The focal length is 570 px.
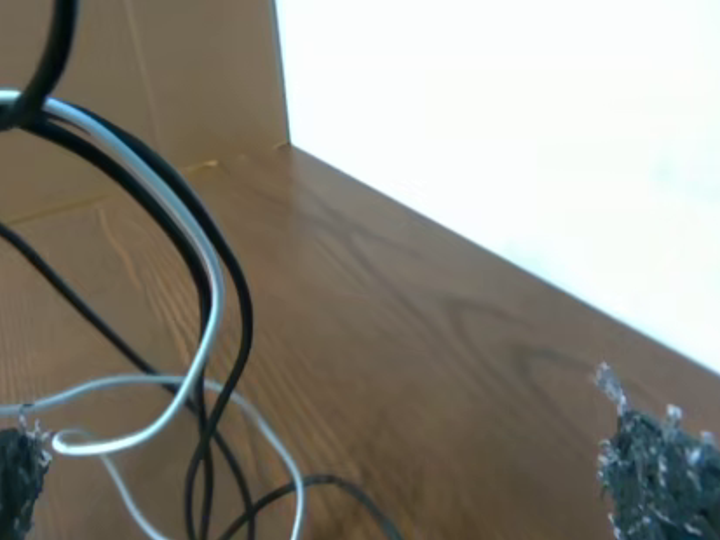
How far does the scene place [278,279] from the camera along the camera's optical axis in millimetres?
615

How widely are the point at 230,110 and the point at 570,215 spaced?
0.568m

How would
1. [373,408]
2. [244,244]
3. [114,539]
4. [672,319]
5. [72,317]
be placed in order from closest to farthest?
1. [114,539]
2. [373,408]
3. [672,319]
4. [72,317]
5. [244,244]

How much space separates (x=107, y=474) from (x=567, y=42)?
0.501m

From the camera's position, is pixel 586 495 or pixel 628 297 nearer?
pixel 586 495

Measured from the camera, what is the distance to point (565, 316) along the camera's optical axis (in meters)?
0.544

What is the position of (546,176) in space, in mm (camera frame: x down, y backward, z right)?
(-88, -548, 174)

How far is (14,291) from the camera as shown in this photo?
0.614 metres

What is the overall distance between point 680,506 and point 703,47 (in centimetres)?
41.5

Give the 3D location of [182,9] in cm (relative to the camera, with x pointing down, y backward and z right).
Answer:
(-37.2, -78.3, -25.4)

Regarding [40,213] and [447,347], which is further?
[40,213]

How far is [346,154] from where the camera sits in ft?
2.731

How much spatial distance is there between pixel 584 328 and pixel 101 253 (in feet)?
1.804

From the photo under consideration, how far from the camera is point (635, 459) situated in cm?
9.0

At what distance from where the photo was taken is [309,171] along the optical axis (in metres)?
0.861

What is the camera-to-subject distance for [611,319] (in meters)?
0.537

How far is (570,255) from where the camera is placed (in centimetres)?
55.4

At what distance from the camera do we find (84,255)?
677 millimetres

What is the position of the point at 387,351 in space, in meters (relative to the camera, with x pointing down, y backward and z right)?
(0.072, -0.512, 0.024)

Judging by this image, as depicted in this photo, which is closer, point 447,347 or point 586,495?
point 586,495

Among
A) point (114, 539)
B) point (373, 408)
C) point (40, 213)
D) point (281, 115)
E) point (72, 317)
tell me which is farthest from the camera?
point (281, 115)

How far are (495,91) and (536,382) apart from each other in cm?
28.1

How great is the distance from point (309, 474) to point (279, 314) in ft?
0.645
